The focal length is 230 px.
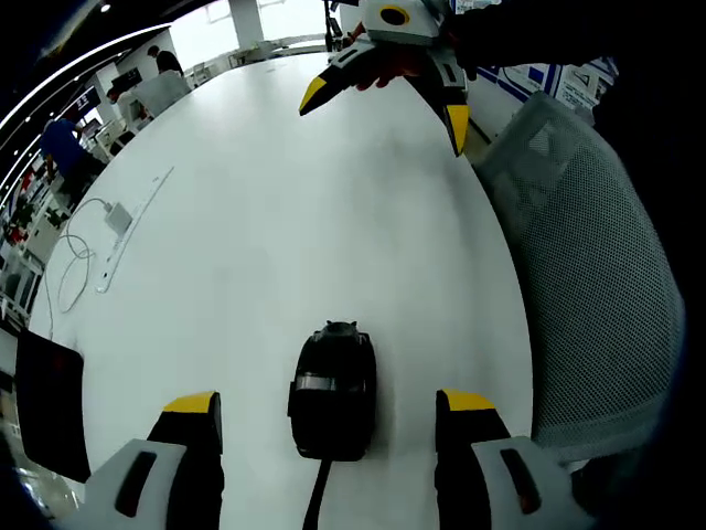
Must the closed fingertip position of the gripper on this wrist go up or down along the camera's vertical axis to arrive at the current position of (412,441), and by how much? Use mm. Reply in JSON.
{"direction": "down", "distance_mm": 76}

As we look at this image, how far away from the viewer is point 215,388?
181mm

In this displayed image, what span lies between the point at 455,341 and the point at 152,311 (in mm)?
337

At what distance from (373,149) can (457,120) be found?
0.664 ft

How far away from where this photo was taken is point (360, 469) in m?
0.147

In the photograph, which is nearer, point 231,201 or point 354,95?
point 231,201

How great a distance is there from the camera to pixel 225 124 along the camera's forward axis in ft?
1.457

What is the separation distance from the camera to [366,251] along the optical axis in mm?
241

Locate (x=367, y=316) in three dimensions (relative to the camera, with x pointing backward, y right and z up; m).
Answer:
(-0.209, 0.026, -0.032)

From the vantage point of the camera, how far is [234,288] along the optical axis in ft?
0.748

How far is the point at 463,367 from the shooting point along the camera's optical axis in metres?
0.182

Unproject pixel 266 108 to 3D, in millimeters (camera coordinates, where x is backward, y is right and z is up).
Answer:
(-465, -188, 444)

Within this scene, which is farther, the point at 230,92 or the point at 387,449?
the point at 230,92

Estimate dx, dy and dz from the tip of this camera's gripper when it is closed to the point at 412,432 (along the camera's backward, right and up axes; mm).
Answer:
(-44, 57, -68)

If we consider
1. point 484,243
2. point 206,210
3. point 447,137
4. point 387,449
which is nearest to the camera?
point 387,449

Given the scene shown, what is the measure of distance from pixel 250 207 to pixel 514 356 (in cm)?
35.6

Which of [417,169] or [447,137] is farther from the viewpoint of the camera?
[447,137]

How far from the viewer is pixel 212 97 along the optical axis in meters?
0.644

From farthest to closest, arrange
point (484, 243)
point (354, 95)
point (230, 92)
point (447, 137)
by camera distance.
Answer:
point (230, 92)
point (354, 95)
point (447, 137)
point (484, 243)

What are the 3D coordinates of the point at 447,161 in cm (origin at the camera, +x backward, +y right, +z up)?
(-31.6, 17.5, 19.3)

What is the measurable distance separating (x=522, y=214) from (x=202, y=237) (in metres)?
0.427

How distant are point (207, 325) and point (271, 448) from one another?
0.135m

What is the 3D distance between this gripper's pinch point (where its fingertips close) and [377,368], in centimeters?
7.9

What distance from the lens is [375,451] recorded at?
6.09 inches

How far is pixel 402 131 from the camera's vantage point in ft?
1.191

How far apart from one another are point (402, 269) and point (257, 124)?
1.502 feet

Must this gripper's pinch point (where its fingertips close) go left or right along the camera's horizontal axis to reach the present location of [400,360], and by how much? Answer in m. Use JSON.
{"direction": "right", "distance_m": 0.050}
